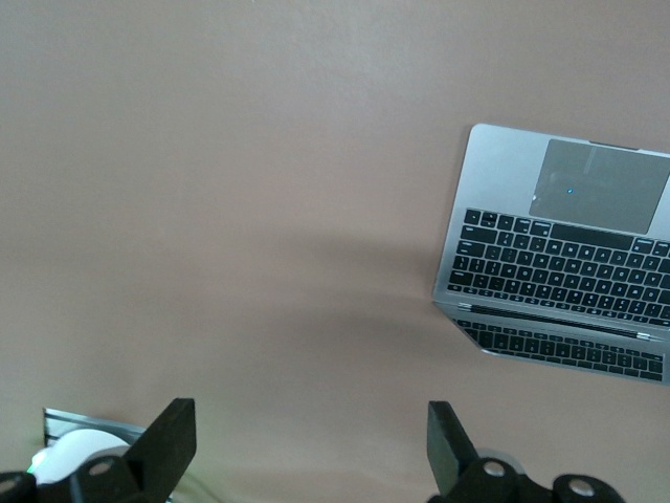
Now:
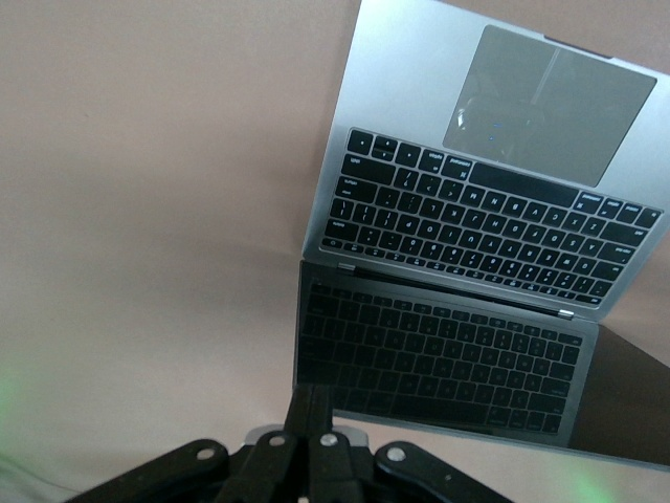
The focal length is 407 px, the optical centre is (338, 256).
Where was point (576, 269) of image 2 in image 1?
[644, 298]
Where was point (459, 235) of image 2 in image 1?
[547, 276]
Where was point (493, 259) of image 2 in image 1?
[575, 293]
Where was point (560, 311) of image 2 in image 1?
[638, 334]
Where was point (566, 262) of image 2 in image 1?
[635, 292]
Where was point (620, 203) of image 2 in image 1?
[668, 244]
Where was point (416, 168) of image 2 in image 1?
[511, 231]
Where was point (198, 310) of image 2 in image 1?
[355, 345]
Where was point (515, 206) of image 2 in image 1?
[587, 252]
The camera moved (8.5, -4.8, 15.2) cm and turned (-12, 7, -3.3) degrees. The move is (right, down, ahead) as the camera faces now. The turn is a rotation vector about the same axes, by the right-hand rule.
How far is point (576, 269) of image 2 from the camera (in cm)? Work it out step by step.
In image 1: (644, 298)
Lens distortion: small
With the camera's turn undone = (644, 298) rotated by (12, -7, 3.3) degrees = (571, 227)
Parallax in y = 227 - 269 = -42 px
Pixels from centre = 227 - 256 = -29 px
Depth = (focal length * move down - pixels from centre * move ahead) / parallax = (407 * (-4.8) - (-29) * 15.2) / (-42) = (-1953.6 - (-440.8)) / (-42) = -1512.8 / (-42) = 36.0 cm
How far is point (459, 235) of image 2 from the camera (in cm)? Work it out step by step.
In image 1: (547, 276)
Lens distortion: small
With the camera's turn undone = (547, 276) rotated by (12, -7, 3.3) degrees = (490, 202)
Parallax in y = 202 - 235 = -33 px
Pixels from centre = 202 - 256 = -54 px
Depth = (focal length * move down - pixels from centre * move ahead) / parallax = (407 * (-4.8) - (-54) * 15.2) / (-33) = (-1953.6 - (-820.8)) / (-33) = -1132.8 / (-33) = 34.3 cm
